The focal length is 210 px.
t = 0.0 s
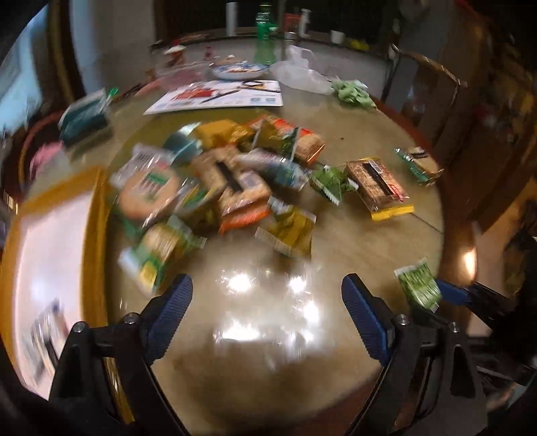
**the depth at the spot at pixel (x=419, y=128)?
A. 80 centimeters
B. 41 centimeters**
A. 80 centimeters

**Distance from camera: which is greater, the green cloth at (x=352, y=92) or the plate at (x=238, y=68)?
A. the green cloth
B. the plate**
B. the plate

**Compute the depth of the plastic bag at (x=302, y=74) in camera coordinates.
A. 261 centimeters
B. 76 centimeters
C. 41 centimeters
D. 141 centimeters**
C. 41 centimeters

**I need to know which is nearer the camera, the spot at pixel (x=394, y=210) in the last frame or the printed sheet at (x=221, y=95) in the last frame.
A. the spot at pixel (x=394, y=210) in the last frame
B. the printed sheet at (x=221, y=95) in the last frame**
A. the spot at pixel (x=394, y=210) in the last frame

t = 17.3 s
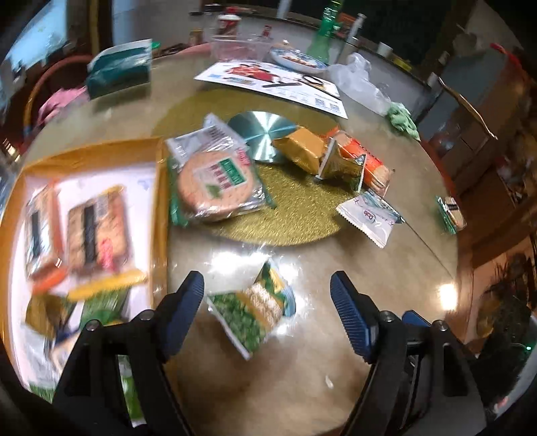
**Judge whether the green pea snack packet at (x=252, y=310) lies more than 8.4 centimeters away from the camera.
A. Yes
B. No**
A. Yes

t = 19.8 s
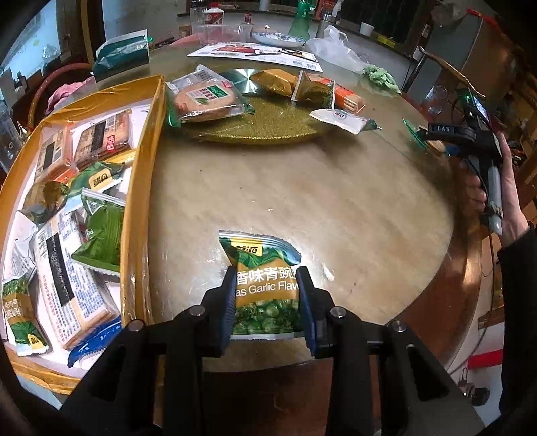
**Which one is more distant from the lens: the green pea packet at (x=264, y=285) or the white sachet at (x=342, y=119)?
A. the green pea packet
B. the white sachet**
B. the white sachet

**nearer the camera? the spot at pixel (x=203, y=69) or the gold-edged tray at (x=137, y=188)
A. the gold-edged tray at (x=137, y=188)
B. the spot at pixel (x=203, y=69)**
A. the gold-edged tray at (x=137, y=188)

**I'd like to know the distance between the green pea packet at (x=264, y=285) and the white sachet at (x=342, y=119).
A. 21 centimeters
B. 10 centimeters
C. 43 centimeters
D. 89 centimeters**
A. 21 centimeters

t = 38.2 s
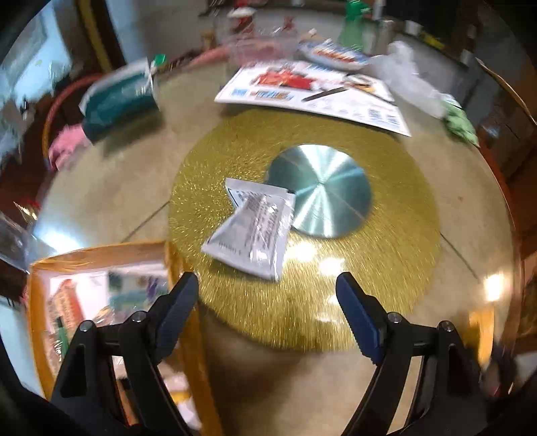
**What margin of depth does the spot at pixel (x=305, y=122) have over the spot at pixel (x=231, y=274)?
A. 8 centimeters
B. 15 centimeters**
A. 8 centimeters

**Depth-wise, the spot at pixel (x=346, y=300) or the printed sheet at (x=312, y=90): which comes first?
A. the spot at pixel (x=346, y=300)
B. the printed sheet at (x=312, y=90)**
A. the spot at pixel (x=346, y=300)

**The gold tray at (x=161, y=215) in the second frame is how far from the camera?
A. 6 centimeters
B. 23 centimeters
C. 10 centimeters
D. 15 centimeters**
D. 15 centimeters

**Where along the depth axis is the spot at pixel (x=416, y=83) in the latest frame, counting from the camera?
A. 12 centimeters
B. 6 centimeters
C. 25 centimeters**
C. 25 centimeters

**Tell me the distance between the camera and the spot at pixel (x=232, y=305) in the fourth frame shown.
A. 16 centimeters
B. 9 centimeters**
A. 16 centimeters

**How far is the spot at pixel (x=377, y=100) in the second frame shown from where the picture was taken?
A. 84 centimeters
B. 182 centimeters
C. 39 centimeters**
C. 39 centimeters

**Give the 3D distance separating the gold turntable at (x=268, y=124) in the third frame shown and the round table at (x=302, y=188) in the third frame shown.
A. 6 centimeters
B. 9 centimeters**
B. 9 centimeters

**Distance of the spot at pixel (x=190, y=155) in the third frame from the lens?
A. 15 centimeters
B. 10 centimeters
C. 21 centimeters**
C. 21 centimeters

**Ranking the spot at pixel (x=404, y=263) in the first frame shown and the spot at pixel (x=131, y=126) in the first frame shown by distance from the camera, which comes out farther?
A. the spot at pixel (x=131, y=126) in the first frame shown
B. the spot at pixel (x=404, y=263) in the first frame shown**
A. the spot at pixel (x=131, y=126) in the first frame shown

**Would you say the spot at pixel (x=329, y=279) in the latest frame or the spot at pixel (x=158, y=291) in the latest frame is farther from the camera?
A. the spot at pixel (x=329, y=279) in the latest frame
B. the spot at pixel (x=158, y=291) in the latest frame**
A. the spot at pixel (x=329, y=279) in the latest frame

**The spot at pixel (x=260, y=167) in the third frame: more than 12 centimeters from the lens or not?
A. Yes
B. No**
A. Yes

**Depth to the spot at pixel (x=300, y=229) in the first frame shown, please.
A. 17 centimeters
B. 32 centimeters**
A. 17 centimeters

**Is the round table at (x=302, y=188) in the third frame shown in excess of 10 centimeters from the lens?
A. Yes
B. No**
A. Yes

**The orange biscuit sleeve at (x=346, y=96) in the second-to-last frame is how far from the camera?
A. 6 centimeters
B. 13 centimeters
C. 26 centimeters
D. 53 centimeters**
C. 26 centimeters

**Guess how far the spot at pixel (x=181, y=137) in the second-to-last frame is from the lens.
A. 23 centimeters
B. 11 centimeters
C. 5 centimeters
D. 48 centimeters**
A. 23 centimeters

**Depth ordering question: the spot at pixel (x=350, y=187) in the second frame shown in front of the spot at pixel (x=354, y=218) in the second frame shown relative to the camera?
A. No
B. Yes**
A. No

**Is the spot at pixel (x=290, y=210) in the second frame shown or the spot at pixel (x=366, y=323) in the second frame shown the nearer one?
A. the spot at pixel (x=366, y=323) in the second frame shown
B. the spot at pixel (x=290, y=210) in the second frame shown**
A. the spot at pixel (x=366, y=323) in the second frame shown

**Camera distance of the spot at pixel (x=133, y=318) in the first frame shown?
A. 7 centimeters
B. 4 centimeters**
A. 7 centimeters

